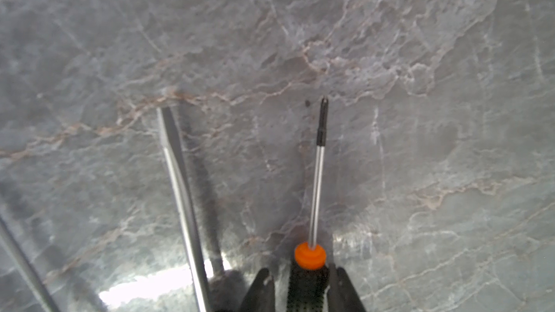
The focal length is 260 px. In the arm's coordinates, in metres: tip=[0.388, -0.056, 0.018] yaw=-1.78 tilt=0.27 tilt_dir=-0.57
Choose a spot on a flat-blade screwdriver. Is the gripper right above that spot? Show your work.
Flat-blade screwdriver: pixel (182, 201)
Spot straight below the gripper: (300, 286)
Error right in the image ≈ -0.039 m
Error up in the image ≈ 0.032 m
Image right, in the arm's axes = (cos(yaw), sin(yaw)) = (cos(-1.78), sin(-1.78)) = (-0.208, -0.978)
Image up, in the arm's axes = (-sin(yaw), cos(yaw)) = (0.978, -0.208)
Move = error right × image right + error up × image up = -0.039 × (-0.208, -0.978) + 0.032 × (0.978, -0.208) = (0.039, 0.031) m
Goal = tip + move = (0.388, -0.056) + (0.039, 0.031) = (0.427, -0.025) m
Distance to move = √(0.039² + 0.031²) = 0.050 m
Lined up (within 0.02 m)? 0.050 ≥ 0.02, so no
